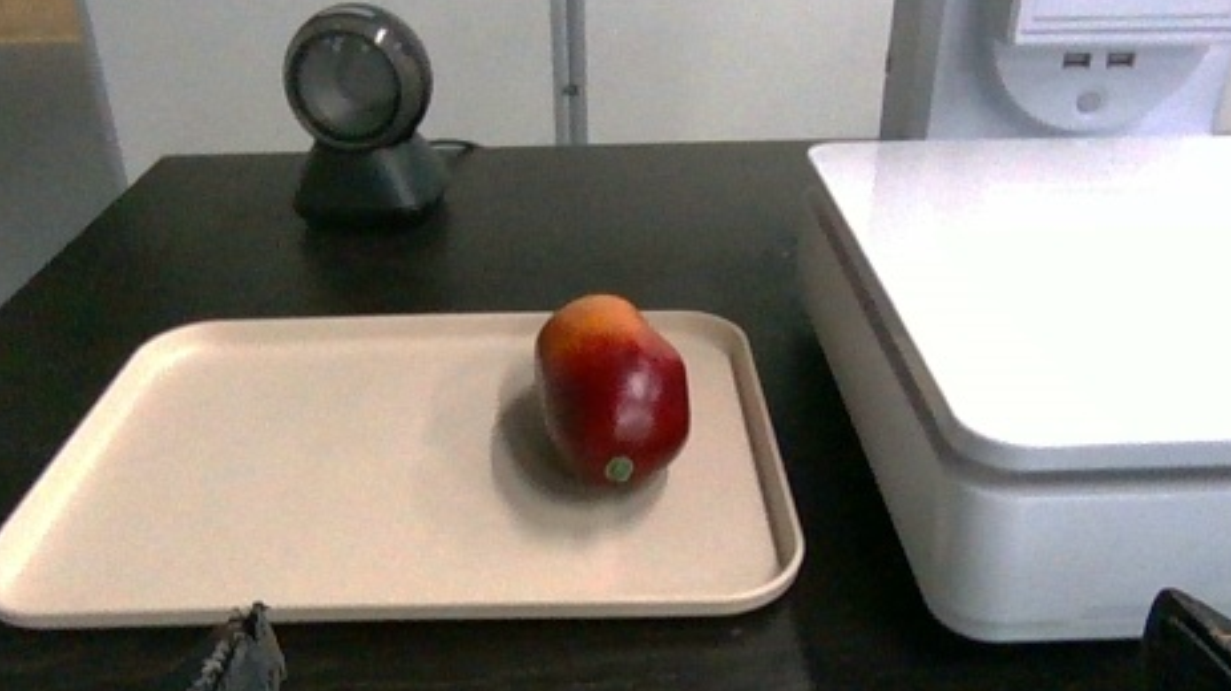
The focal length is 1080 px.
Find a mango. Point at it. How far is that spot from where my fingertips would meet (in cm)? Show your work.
Where the fingertips would meet: at (705, 639), depth ≈ 10.0 cm
Mango: at (612, 394), depth ≈ 41.5 cm
Ahead = object depth - fingertip depth = 41.5 - 10.0 = 31.5 cm
Right of the fingertips ≈ -0.8 cm
Down from the fingertips ≈ -2.4 cm
Straight-line distance = √(ahead² + right² + down²) = √(31.5² + (-0.8)² + (-2.4)²) = 31.6 cm
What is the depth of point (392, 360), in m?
0.54
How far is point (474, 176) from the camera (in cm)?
78.6
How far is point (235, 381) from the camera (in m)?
0.53
